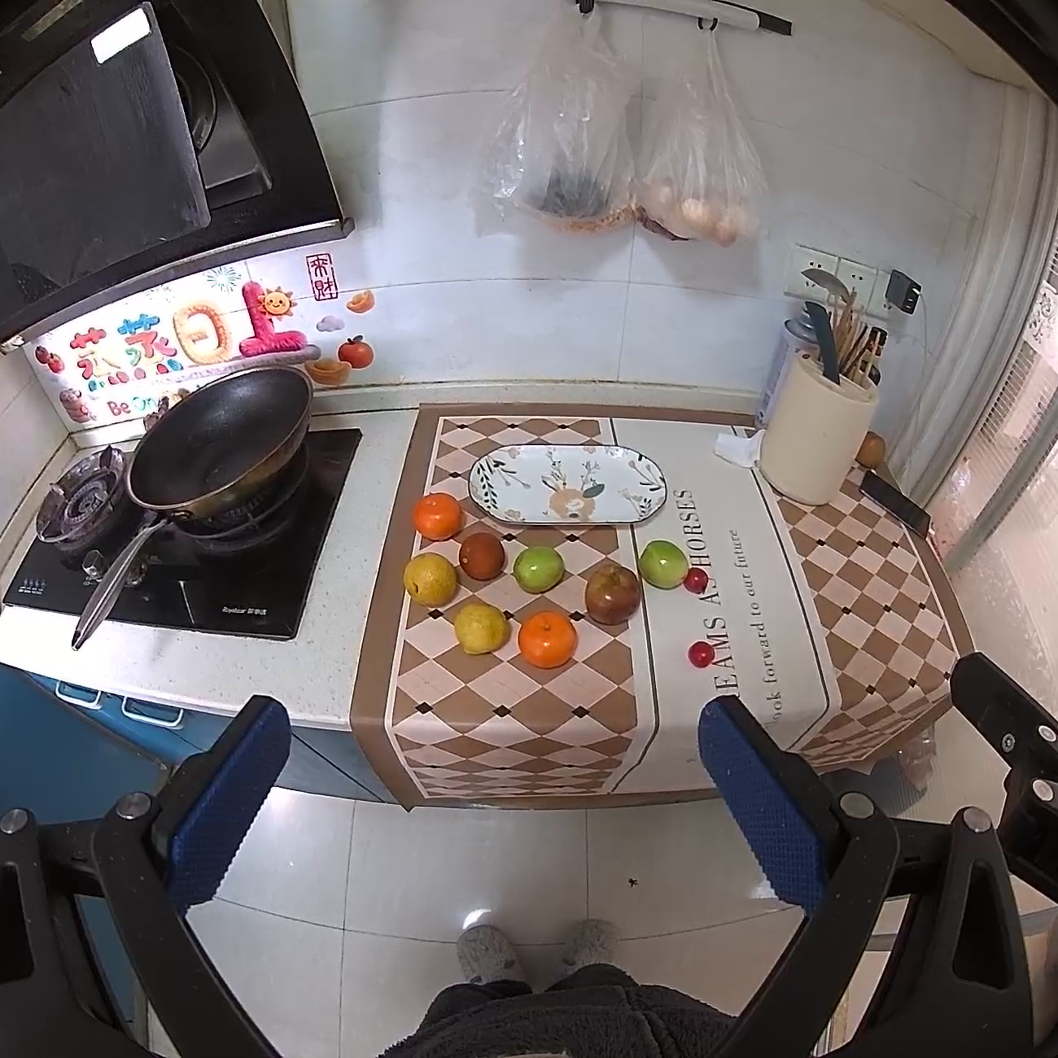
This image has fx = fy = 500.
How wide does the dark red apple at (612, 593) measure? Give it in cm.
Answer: 6.4 centimetres.
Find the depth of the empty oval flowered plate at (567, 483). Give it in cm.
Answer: 70.4 centimetres.
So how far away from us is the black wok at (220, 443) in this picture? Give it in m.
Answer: 0.712 metres.
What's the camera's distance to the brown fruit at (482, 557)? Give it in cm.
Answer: 58.5 centimetres.
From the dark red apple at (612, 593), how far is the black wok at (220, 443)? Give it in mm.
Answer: 642 millimetres.
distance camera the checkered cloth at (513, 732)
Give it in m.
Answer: 0.496 metres.
